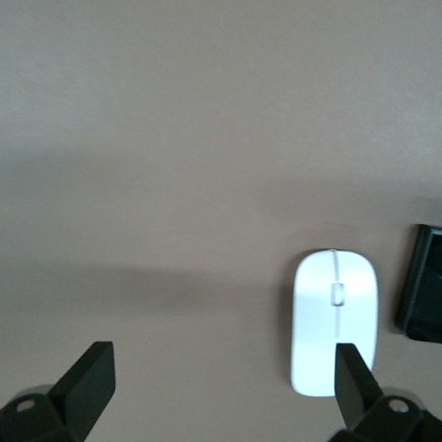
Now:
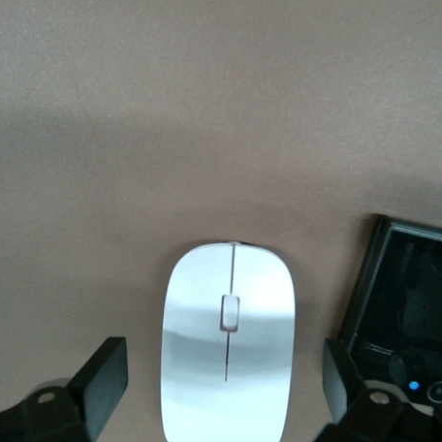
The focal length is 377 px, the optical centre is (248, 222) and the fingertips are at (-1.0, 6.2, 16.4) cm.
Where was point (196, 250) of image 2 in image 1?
[312, 256]
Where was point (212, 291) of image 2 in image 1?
[326, 281]
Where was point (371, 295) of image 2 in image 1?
[422, 277]
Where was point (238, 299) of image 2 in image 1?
[342, 285]
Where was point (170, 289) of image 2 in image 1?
[297, 282]
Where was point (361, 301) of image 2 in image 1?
[414, 282]
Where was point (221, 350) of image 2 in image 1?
[332, 319]
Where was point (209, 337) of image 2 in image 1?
[324, 311]
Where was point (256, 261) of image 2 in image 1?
[350, 259]
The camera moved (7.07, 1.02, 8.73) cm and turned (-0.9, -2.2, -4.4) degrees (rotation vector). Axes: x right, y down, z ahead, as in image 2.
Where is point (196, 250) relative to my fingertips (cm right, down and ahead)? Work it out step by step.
Match in image 1: (312, 256)
Lens distortion: small
Without the rotation = (312, 256) rotated by (0.9, 2.2, 4.4) degrees = (324, 256)
Shift in x = 324 − 196 = 128 px
Pixels from centre = 324 − 248 = 76 px
Depth = (focal length × move right − pixels from centre × move ahead) ÷ shift = (377 × 7.07 − 76 × 8.73) ÷ 128 = (2665.39 − 663.48) ÷ 128 = 2001.91 ÷ 128 = 15.6 cm
Right of the camera = (x − centre x) × depth ÷ focal length = (196 − 248) × 15.6 ÷ 377 = -2.2 cm
Down from the camera = (y − centre y) × depth ÷ focal length = (250 − 222) × 15.6 ÷ 377 = 1.2 cm
Offset = (right, down, depth) − fingertips = (-2.2, 1.2, 15.6) − (-1.0, 6.2, 16.4) = (-1.2, -5.0, -0.8) cm
Between the fingers? no
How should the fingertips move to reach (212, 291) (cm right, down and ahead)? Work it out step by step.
Match in image 1: (326, 281)
Lens distortion: small
Without the rotation = (326, 281) rotated by (0.9, 2.2, 4.4) degrees = (336, 282)
Shift in x = 336 − 212 = 124 px
Pixels from centre = 336 − 248 = 88 px
Depth = (focal length × move right − pixels from centre × move ahead) ÷ shift = (377 × 7.07 − 88 × 8.73) ÷ 124 = (2665.39 − 768.24) ÷ 124 = 1897.15 ÷ 124 = 15.3 cm
Right of the camera = (x − centre x) × depth ÷ focal length = (212 − 248) × 15.3 ÷ 377 = -1.5 cm
Down from the camera = (y − centre y) × depth ÷ focal length = (291 − 222) × 15.3 ÷ 377 = 2.8 cm
Offset = (right, down, depth) − fingertips = (-1.5, 2.8, 15.3) − (-1.0, 6.2, 16.4) = (-0.5, -3.4, -1.1) cm
Between the fingers? no
